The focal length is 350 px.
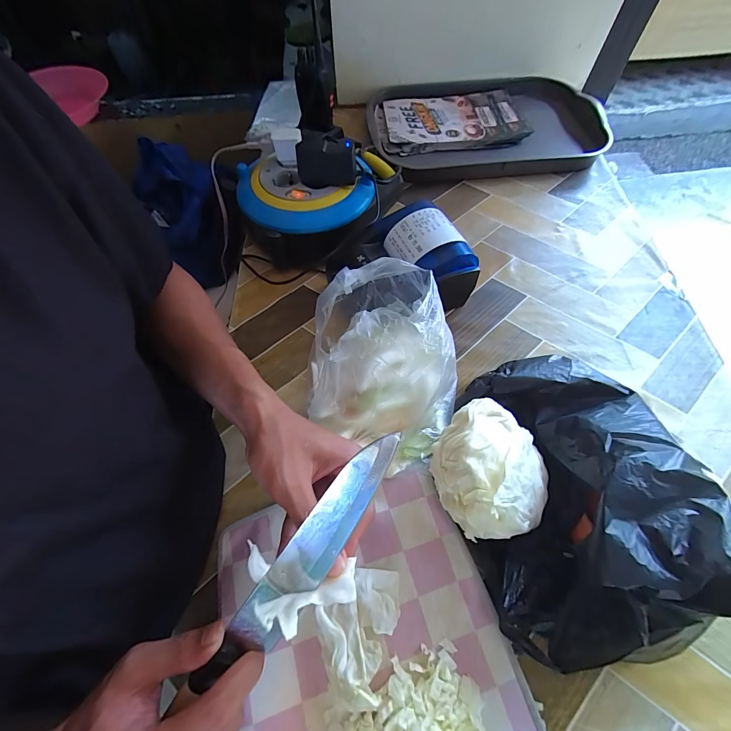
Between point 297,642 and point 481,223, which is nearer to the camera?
point 297,642

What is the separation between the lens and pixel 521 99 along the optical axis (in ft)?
2.267

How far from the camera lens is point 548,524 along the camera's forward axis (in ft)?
1.054

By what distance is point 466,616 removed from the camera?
0.939ft

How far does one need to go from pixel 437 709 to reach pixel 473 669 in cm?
3.9

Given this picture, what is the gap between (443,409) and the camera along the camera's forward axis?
1.161 feet

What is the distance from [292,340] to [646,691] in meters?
0.451

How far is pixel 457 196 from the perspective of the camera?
0.561 m

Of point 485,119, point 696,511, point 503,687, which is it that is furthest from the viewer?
point 485,119

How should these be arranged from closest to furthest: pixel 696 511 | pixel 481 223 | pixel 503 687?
1. pixel 696 511
2. pixel 503 687
3. pixel 481 223

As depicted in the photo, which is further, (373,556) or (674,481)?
(373,556)

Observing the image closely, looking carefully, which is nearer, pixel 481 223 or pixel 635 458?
pixel 635 458

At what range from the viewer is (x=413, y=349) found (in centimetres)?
27.8

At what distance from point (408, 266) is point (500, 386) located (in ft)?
0.528

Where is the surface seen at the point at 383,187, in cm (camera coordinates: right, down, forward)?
(2.4, -23.6, 45.9)

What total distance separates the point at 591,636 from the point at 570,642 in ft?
0.049

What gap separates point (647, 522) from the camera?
0.240m

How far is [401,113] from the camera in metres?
0.638

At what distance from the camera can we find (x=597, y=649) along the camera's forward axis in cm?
23.7

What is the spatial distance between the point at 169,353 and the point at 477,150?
0.613 m

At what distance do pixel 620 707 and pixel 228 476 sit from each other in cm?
37.6

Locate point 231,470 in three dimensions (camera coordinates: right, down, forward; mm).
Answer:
(-135, 106, 350)

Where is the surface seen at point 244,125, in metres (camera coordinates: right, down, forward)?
(-0.231, -0.457, 0.660)
